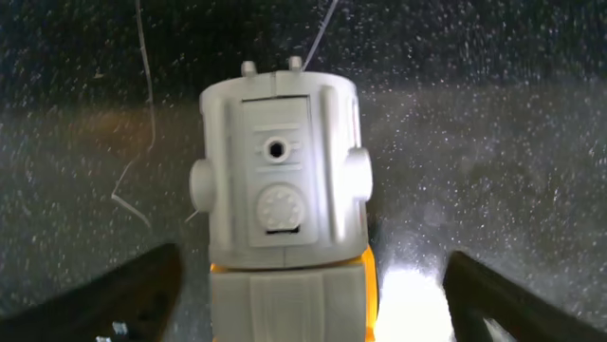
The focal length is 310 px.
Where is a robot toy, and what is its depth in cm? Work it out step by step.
Pixel: (275, 190)
Opposite edges: (194, 205), (369, 197)
Apparent span = sqrt((369 - 194)^2 + (205 - 197)^2) = 175 px
Actual span: about 4.6 cm
Depth = focal length * actual span / apparent span = 310 * 4.6 / 175 = 8.1 cm
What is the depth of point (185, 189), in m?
0.147
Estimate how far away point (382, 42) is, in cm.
15.5
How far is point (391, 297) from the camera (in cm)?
14.3
